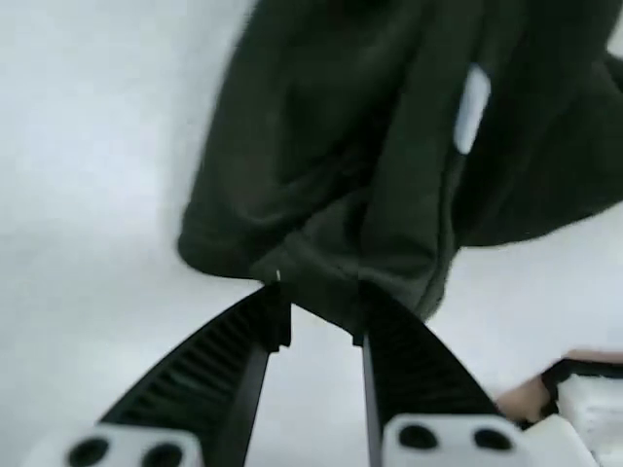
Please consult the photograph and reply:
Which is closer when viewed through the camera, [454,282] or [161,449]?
[161,449]

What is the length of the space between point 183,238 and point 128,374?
0.075 m

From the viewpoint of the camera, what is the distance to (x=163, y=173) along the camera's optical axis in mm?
151

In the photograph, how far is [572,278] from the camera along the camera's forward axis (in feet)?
0.619

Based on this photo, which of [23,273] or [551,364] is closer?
[23,273]

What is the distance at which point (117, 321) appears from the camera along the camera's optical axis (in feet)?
0.584

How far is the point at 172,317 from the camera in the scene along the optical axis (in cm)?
18.0

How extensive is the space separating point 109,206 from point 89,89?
0.130 ft

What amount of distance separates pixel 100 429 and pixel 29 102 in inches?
4.31

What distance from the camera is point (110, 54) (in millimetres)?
133

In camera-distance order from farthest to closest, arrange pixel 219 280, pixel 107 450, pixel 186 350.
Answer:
1. pixel 219 280
2. pixel 186 350
3. pixel 107 450

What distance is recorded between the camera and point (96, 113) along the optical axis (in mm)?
140

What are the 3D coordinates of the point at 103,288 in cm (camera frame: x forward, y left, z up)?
(17.0, 8.0, -2.1)

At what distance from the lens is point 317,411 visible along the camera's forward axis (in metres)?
0.214

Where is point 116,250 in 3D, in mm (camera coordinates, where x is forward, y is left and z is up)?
(163, 72, -6)

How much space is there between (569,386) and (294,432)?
0.136 m

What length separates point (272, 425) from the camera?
216mm
